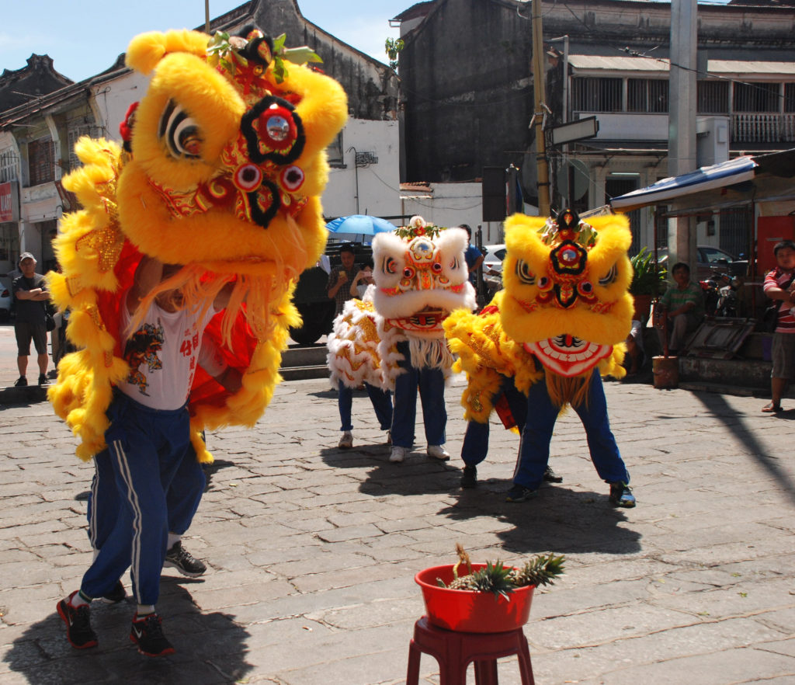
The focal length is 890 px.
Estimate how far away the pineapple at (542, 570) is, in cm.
246.2
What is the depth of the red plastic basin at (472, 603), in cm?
237.7
